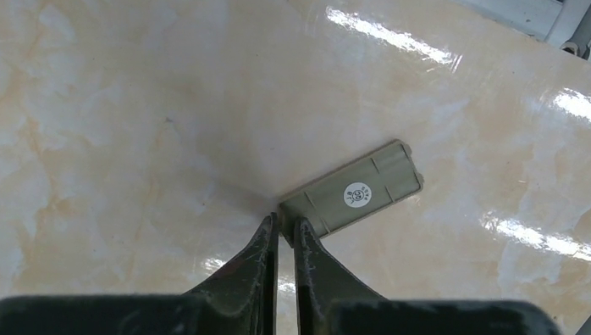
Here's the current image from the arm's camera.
The distance between the lens and the surface at (x=413, y=159) is 14.7 cm.
The surface at (x=119, y=80) appears at a camera distance of 13.3 cm.
The z-distance from the camera to the surface at (x=250, y=93) is 13.6 cm.
